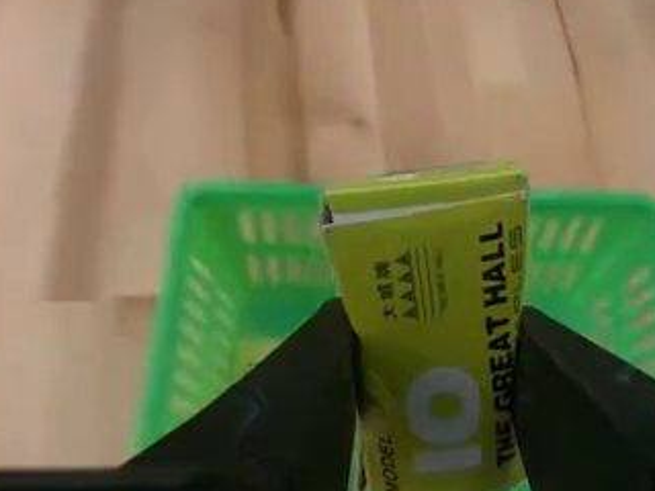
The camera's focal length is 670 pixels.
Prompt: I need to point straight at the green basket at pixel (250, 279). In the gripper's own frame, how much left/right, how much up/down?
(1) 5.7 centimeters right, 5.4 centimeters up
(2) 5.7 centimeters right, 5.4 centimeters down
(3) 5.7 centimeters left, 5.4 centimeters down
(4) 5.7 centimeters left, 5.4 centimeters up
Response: 3

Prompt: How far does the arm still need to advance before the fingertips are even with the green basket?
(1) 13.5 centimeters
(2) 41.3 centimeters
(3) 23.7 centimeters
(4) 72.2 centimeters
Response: 1

